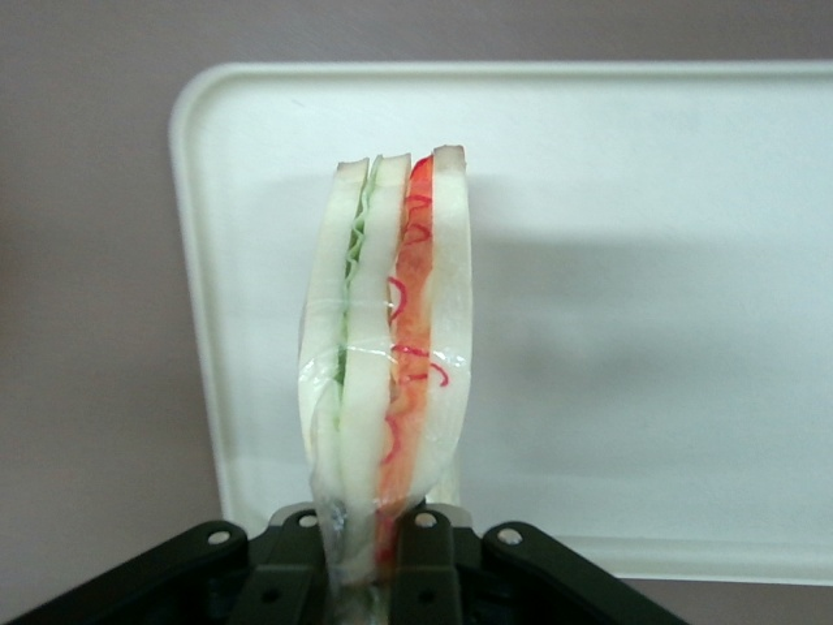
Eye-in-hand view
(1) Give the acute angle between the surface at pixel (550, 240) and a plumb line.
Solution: ~90°
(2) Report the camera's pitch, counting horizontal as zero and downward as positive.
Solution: ~72°
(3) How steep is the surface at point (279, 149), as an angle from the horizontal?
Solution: ~0°
